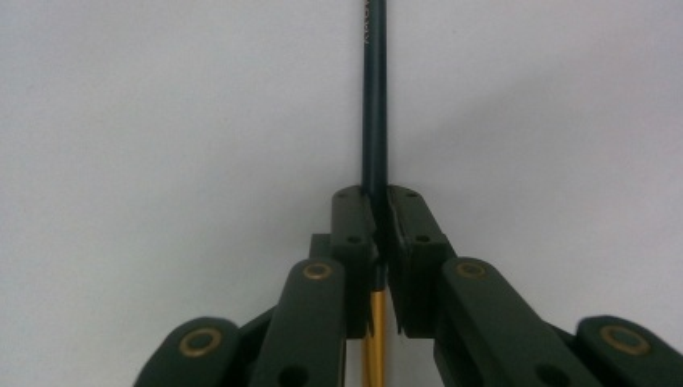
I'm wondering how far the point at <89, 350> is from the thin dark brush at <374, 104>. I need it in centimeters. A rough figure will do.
~12 centimeters
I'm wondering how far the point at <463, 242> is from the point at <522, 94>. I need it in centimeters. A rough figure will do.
~5 centimeters
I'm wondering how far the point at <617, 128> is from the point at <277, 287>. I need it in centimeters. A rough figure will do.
~12 centimeters
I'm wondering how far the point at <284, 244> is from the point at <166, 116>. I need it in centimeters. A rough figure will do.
~5 centimeters
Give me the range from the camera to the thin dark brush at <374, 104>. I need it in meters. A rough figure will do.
~0.10 meters
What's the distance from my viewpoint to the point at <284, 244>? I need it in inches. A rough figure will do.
~4 inches
